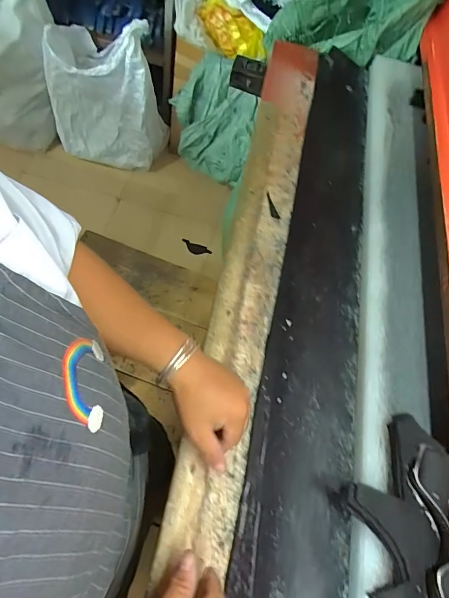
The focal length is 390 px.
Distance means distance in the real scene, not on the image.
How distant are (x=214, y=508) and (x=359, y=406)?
243mm

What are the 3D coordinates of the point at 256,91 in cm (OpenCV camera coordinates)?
(7.2, -47.0, 87.5)

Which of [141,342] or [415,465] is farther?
[415,465]

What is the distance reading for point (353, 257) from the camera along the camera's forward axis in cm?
67.7

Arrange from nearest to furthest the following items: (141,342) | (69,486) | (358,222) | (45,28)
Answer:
(69,486) → (141,342) → (358,222) → (45,28)

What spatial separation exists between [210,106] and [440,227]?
1.158 meters

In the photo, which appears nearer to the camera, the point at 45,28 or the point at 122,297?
the point at 122,297

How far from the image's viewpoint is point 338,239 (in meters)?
0.684

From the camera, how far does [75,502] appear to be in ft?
0.761

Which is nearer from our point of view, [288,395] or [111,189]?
[288,395]

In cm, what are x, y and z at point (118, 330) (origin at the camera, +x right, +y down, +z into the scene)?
(-11.0, 3.2, 39.8)

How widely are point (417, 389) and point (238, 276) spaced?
1.010 feet

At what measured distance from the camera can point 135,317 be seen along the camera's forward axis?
405 millimetres

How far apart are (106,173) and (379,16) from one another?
1223 mm

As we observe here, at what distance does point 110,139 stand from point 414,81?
124.5 cm

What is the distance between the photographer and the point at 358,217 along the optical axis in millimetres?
711

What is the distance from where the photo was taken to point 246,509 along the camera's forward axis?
1.471 ft

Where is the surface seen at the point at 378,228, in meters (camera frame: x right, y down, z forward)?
(0.283, -0.129, 0.709)

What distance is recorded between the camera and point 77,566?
0.237 metres

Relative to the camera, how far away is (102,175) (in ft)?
5.643

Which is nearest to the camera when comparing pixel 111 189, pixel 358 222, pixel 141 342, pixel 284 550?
pixel 141 342

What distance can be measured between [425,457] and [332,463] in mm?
111

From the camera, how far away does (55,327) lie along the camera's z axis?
249mm
